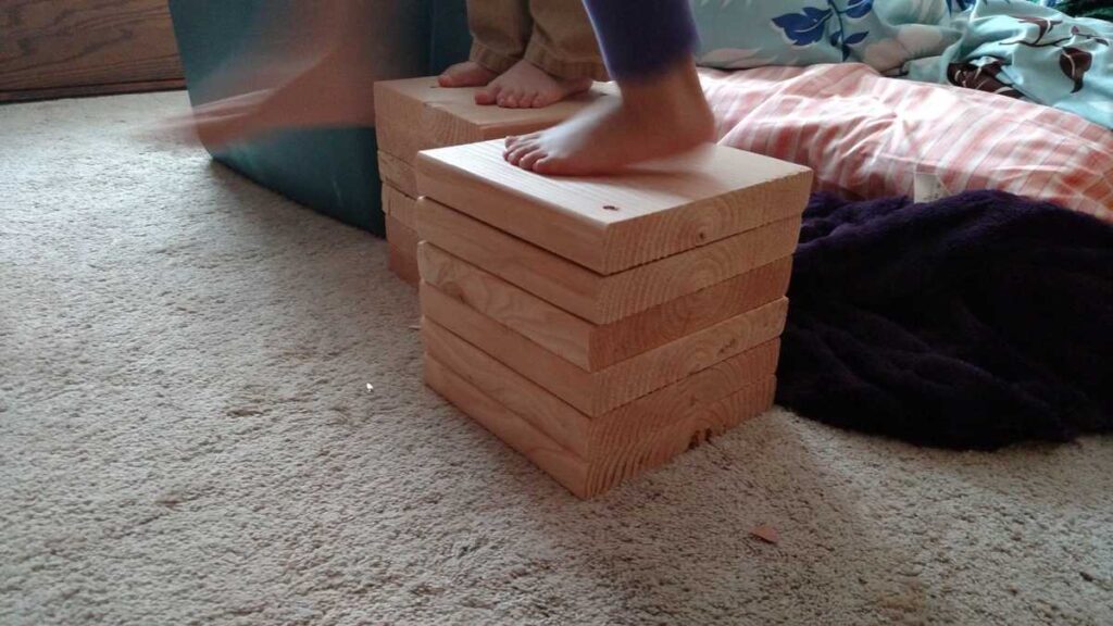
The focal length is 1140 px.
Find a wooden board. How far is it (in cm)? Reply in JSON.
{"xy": [620, 200], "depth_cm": 86.6}
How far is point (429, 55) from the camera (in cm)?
129.4
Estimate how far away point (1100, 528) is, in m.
0.885
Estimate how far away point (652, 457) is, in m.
0.932
